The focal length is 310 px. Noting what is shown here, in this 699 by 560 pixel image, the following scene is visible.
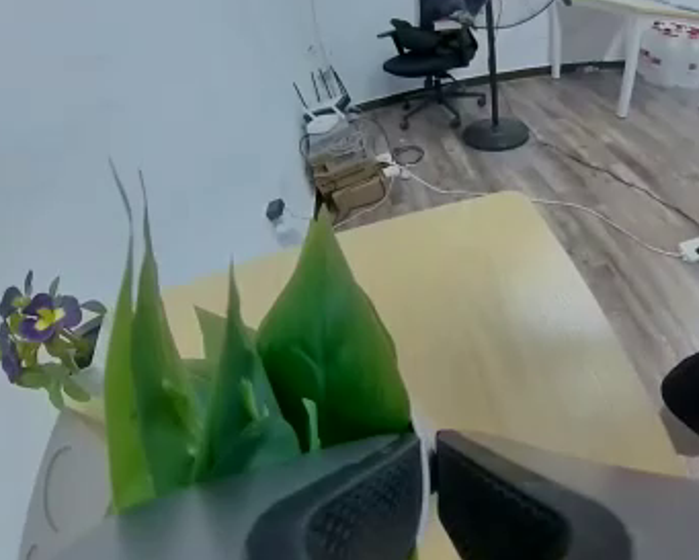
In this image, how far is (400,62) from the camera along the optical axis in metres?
1.77

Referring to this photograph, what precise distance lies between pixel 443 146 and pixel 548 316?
1767mm

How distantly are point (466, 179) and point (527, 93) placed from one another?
122.5 cm

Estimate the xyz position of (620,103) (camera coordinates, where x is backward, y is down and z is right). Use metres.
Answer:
(-1.380, -1.224, 1.727)

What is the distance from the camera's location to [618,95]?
1.55 metres

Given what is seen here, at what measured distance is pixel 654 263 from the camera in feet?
2.69

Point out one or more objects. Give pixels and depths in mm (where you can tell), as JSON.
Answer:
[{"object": "leaves", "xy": [253, 368]}, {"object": "desk", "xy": [476, 298], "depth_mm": 244}]

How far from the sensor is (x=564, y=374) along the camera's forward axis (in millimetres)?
181

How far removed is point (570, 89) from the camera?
176.2 cm

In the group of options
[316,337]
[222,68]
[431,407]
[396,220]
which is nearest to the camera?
[316,337]

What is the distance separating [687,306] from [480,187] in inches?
41.78

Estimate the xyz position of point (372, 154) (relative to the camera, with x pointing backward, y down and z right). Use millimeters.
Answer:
(-1493, -628, 97)

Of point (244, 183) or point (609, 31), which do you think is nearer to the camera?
point (244, 183)

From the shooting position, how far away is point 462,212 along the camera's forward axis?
31.1 centimetres

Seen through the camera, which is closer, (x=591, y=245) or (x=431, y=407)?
(x=431, y=407)

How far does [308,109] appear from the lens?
165.6cm

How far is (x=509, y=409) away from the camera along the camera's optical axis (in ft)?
0.60

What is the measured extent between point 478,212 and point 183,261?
23.55 inches
